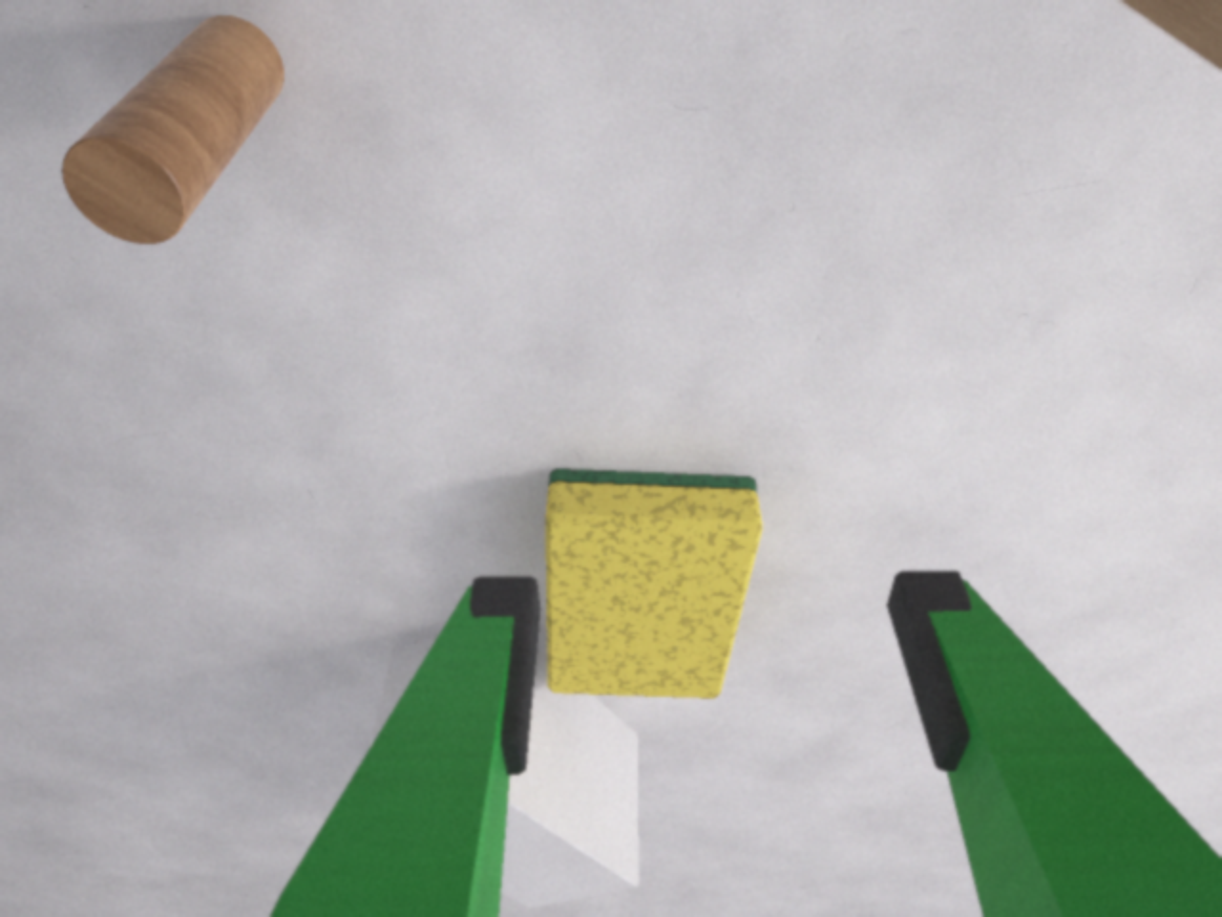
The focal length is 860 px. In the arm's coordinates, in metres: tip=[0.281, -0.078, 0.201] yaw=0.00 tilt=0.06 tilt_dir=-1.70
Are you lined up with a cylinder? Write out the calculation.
Cylinder: at (174, 132)
Where the gripper would land: (673, 139)
Gap right in the image ≈ -0.096 m
Gap up in the image ≈ 0.027 m
Image right, in the arm's axes = (cos(yaw), sin(yaw)) = (cos(0.00), sin(0.00)) = (1.000, 0.000)
Image up, in the arm's axes = (-sin(yaw), cos(yaw)) = (0.000, 1.000)
Move = gap right × image right + gap up × image up = -0.096 × (1.000, 0.000) + 0.027 × (0.000, 1.000) = (-0.096, 0.027) m
New position = tip + move = (0.281, -0.078) + (-0.096, 0.027) = (0.185, -0.051) m
Length of the move = √((-0.096)² + 0.027²) = 0.100 m
Lined up (within 0.02 m)? 0.100 ≥ 0.02, so no
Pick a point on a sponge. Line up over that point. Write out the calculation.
Sponge: at (646, 579)
Where the gripper would land: (673, 139)
Gap right in the image ≈ -0.007 m
Gap up in the image ≈ -0.149 m
Image right, in the arm's axes = (cos(yaw), sin(yaw)) = (cos(0.00), sin(0.00)) = (1.000, 0.000)
Image up, in the arm's axes = (-sin(yaw), cos(yaw)) = (0.000, 1.000)
Move = gap right × image right + gap up × image up = -0.007 × (1.000, 0.000) + (-0.149) × (0.000, 1.000) = (-0.007, -0.149) m
New position = tip + move = (0.281, -0.078) + (-0.007, -0.149) = (0.274, -0.227) m
Length of the move = √((-0.007)² + (-0.149)²) = 0.149 m
Lined up to begin with (within 0.02 m)? 0.149 ≥ 0.02, so no
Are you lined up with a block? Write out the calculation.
Block: at (558, 793)
Where the gripper would land: (673, 139)
Gap right in the image ≈ -0.043 m
Gap up in the image ≈ -0.246 m
Image right, in the arm's axes = (cos(yaw), sin(yaw)) = (cos(0.00), sin(0.00)) = (1.000, 0.000)
Image up, in the arm's axes = (-sin(yaw), cos(yaw)) = (0.000, 1.000)
Move = gap right × image right + gap up × image up = -0.043 × (1.000, 0.000) + (-0.246) × (0.000, 1.000) = (-0.043, -0.246) m
New position = tip + move = (0.281, -0.078) + (-0.043, -0.246) = (0.238, -0.324) m
Length of the move = √((-0.043)² + (-0.246)²) = 0.250 m
Lined up (within 0.02 m)? 0.250 ≥ 0.02, so no
